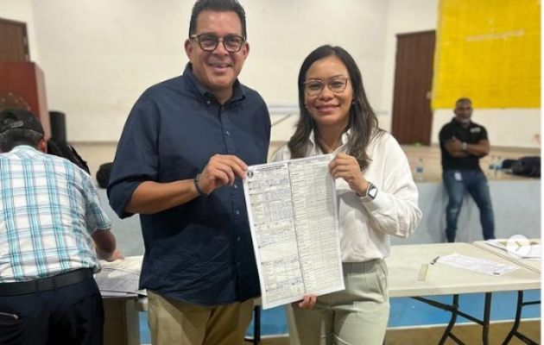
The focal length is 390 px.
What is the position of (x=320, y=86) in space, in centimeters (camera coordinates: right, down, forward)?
(16, -29, 131)

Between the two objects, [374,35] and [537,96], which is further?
[374,35]

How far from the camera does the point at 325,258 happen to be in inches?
49.9

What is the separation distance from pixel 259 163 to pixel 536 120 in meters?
7.30

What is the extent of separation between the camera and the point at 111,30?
24.0 feet

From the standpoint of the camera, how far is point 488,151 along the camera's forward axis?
4582 mm

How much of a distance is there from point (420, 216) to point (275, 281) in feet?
1.73

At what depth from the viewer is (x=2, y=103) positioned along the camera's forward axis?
4504 millimetres

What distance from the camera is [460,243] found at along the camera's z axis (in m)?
2.53

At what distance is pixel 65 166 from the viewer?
151cm

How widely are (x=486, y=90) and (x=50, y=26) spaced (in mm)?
7219

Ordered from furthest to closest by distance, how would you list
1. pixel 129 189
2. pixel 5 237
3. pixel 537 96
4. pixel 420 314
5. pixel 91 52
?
1. pixel 91 52
2. pixel 537 96
3. pixel 420 314
4. pixel 5 237
5. pixel 129 189

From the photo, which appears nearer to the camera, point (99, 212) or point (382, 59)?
point (99, 212)

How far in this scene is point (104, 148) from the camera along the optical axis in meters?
7.64

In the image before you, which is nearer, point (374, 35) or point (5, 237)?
point (5, 237)

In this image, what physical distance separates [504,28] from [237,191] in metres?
4.26

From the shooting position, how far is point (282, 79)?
321 inches

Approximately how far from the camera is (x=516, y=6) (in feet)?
13.4

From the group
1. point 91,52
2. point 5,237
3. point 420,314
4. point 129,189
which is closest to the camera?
point 129,189

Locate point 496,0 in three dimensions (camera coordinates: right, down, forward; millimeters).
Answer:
(2382, -1824, 4164)

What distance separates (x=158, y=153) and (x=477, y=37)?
4.27 metres

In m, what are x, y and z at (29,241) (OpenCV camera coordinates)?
(-0.87, 0.25, 1.41)

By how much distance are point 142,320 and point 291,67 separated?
6178mm
